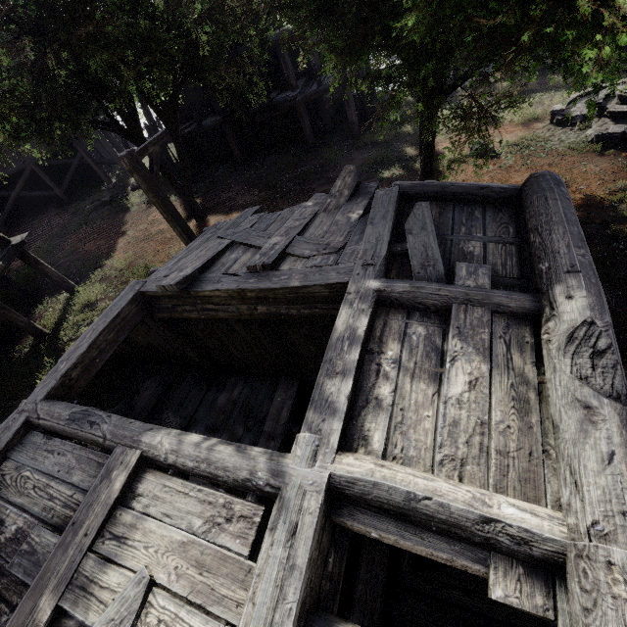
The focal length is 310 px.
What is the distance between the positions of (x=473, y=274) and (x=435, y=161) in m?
10.8

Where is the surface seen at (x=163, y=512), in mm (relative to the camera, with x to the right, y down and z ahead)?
(-1454, 1928, 3031)

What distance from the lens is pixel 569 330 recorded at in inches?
112

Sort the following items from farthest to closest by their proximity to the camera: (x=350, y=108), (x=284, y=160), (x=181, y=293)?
(x=284, y=160) → (x=350, y=108) → (x=181, y=293)

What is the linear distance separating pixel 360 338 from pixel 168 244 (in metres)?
13.4

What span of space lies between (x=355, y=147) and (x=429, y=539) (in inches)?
651

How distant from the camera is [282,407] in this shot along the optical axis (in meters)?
6.73

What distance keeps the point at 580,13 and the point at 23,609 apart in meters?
7.27

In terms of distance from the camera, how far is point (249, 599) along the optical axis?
2.29m

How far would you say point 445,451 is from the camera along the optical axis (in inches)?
108

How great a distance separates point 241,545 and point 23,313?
1653 cm

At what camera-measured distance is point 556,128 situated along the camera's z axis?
11711 mm

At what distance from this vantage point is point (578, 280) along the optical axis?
3084mm

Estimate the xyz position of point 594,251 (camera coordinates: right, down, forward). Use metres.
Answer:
(6.73, -1.49, 7.51)

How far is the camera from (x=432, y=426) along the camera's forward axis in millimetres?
2934

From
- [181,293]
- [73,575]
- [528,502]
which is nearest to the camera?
[528,502]

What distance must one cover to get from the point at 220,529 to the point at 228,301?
3.30 meters

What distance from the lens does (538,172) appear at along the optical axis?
4.37 meters

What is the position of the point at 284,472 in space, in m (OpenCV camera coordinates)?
(-0.25, 1.40, 2.75)

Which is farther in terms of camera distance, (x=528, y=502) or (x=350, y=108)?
(x=350, y=108)

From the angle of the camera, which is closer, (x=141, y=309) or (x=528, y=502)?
(x=528, y=502)

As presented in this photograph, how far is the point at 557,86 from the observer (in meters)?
14.1
